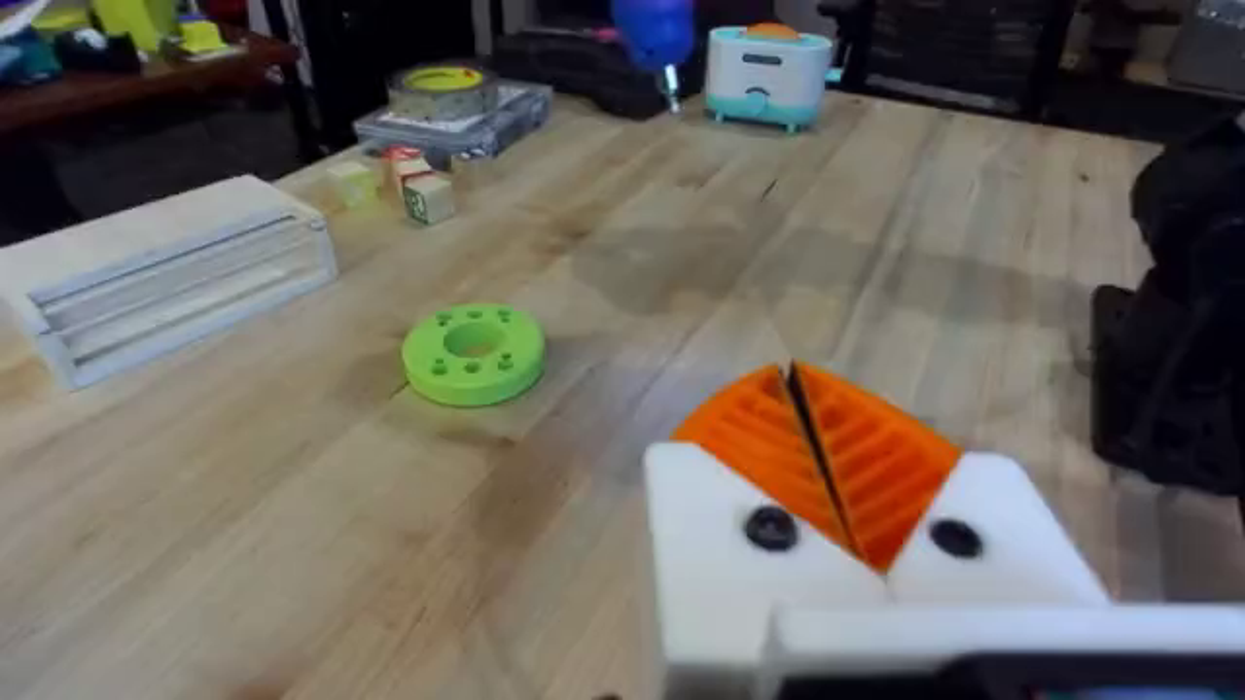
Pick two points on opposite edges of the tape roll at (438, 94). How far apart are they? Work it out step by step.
True span ≈ 10.6 cm
Edges: (390, 92), (497, 92)
Span in pixels = 497 − 390 = 107 px
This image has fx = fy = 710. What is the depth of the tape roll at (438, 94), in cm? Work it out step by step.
Depth = focal length × true span ÷ span in pixels = 710 × 10.6 ÷ 107 = 70.3 cm
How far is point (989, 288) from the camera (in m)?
0.540
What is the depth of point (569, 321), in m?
0.496
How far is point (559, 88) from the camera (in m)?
0.875
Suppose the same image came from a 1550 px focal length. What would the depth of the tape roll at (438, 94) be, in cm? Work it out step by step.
Depth = focal length × true span ÷ span in pixels = 1550 × 10.6 ÷ 107 = 153.6 cm
